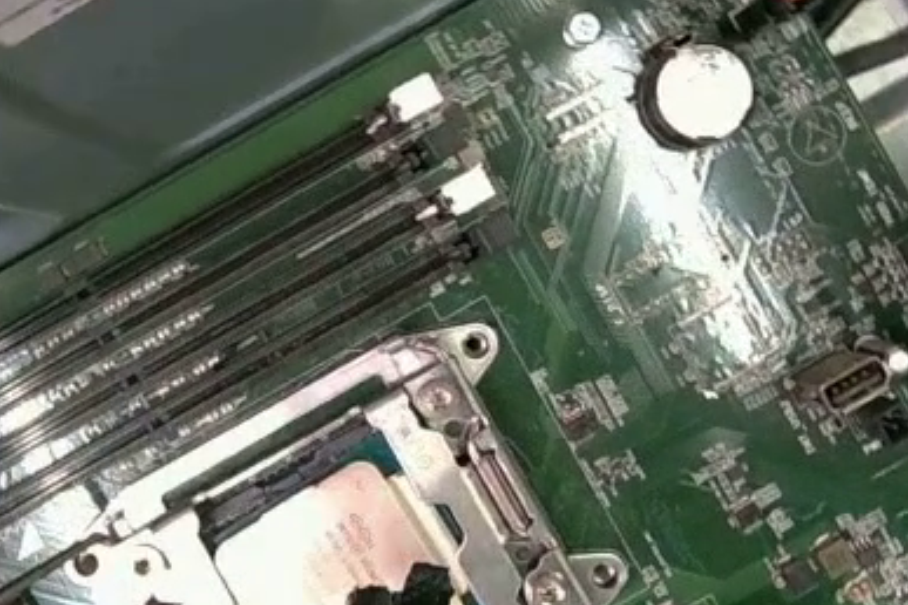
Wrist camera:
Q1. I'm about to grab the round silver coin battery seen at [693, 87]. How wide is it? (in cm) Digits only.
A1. 2

